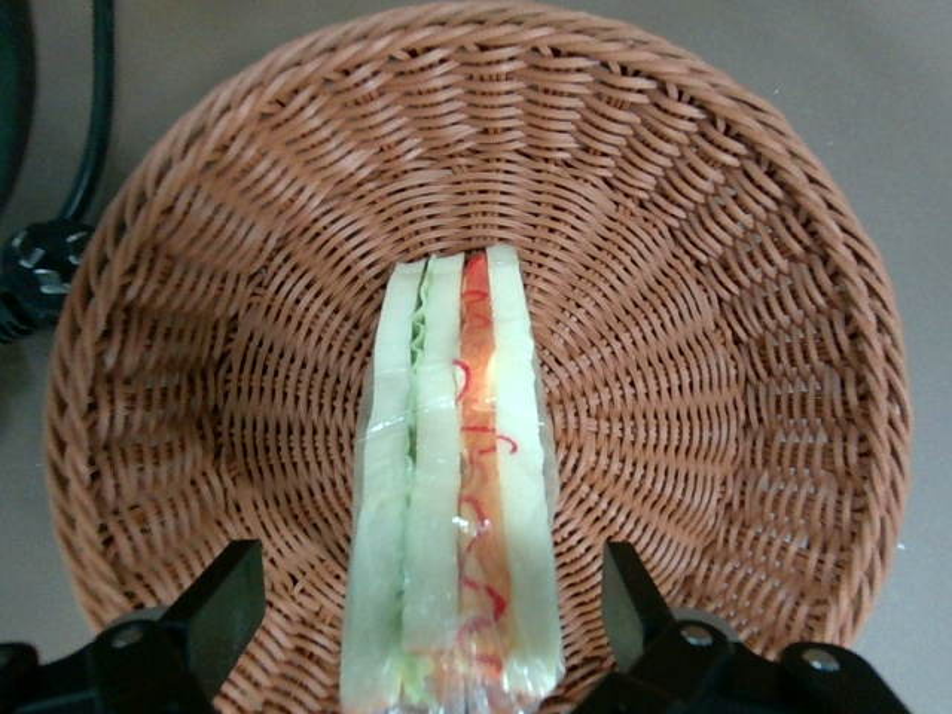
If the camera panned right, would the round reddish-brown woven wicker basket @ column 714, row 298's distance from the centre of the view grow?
no
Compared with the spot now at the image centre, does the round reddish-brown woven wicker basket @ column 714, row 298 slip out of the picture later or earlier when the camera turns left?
earlier
